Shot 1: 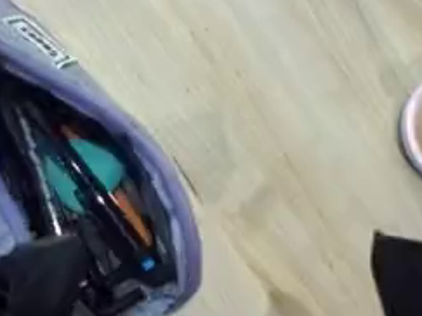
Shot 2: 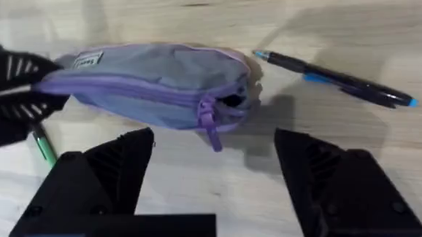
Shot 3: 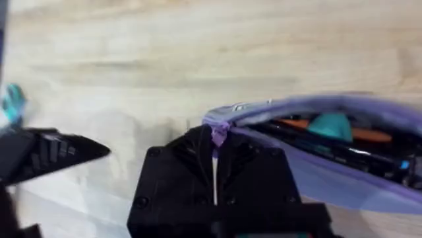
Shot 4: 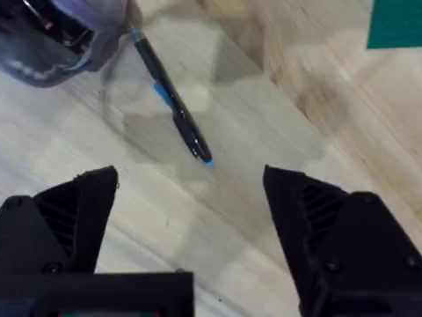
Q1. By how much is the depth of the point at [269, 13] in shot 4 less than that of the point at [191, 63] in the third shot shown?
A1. 9.0cm

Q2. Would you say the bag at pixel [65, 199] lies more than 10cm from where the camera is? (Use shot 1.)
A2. yes

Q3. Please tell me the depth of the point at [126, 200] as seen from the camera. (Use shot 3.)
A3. ~39.7cm

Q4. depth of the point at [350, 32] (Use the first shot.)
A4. ~45.7cm

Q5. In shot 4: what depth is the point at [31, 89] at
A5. ~28.5cm

